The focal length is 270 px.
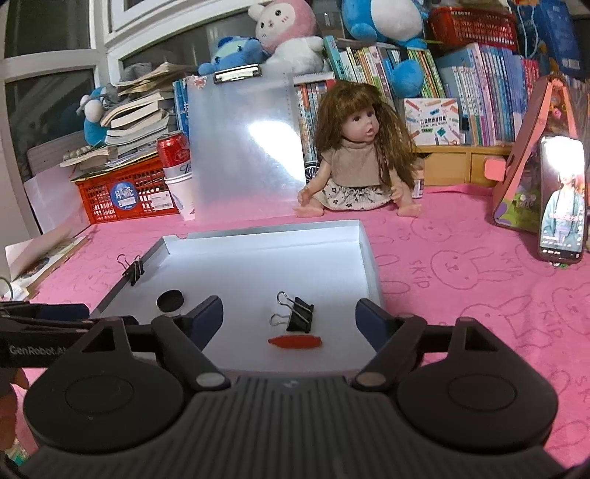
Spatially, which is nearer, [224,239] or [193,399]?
[193,399]

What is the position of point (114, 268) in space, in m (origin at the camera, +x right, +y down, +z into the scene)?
(-0.312, 0.059, 0.409)

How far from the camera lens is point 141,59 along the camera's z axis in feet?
2.27

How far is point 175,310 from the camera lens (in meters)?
0.29

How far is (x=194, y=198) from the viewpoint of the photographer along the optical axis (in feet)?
1.73

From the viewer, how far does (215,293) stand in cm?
31.3

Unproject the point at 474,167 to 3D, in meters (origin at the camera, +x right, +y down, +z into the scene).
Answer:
(0.380, -0.141, 0.468)

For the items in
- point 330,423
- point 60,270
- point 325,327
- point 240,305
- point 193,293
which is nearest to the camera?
point 330,423

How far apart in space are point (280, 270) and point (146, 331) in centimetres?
25.7

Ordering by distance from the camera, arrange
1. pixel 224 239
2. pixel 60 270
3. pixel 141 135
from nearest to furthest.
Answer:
pixel 224 239, pixel 60 270, pixel 141 135

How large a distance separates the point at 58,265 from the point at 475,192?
908mm

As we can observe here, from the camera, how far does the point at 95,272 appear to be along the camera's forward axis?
0.41m

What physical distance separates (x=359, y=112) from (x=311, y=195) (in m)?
0.17

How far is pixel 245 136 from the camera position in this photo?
51.3 cm

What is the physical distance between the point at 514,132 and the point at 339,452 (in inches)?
27.97

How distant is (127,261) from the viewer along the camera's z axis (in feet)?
1.39

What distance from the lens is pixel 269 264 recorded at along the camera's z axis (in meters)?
0.35

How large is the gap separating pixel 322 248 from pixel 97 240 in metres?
0.54

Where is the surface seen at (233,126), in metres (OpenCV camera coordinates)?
(-0.117, -0.216, 0.512)

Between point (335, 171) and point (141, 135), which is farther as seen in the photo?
point (141, 135)

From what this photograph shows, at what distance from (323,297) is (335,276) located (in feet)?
0.12

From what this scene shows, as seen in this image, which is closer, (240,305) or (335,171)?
(240,305)

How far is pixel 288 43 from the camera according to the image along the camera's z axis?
20.37 inches
